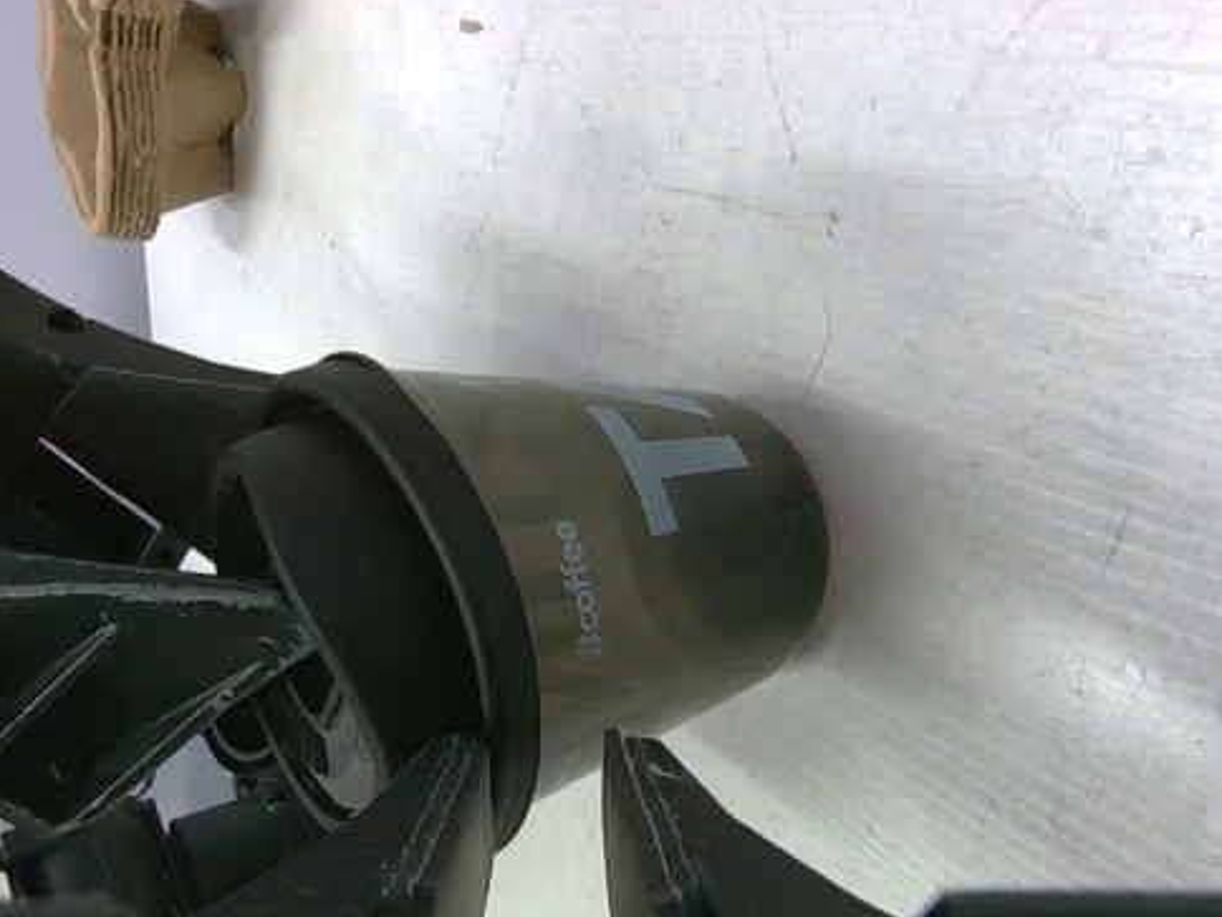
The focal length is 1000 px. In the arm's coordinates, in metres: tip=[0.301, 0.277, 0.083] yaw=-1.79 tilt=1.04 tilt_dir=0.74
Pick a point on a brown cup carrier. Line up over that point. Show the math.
Brown cup carrier: at (142, 92)
Going straight down, the gripper lands at: (565, 708)
Gap right in the image ≈ -0.335 m
Gap up in the image ≈ 0.120 m
Image right, in the arm's axes = (cos(yaw), sin(yaw)) = (cos(-1.79), sin(-1.79)) = (-0.217, -0.976)
Image up, in the arm's axes = (-sin(yaw), cos(yaw)) = (0.976, -0.217)
Move = gap right · image right + gap up · image up = -0.335 · (-0.217, -0.976) + 0.120 · (0.976, -0.217) = (0.190, 0.301) m
Target = tip + move = (0.301, 0.277) + (0.190, 0.301) = (0.491, 0.578) m
Length of the move = √(0.190² + 0.301²) = 0.356 m
Lined up already (within 0.02 m)? 0.356 ≥ 0.02, so no
